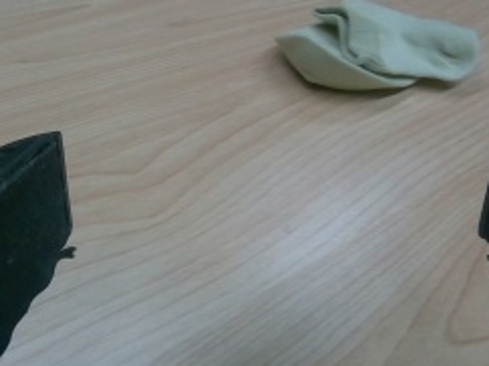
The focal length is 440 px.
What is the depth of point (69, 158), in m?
0.189
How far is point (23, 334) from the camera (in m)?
0.132
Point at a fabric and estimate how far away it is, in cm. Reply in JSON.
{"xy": [372, 49], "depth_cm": 24.9}
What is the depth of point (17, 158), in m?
0.075
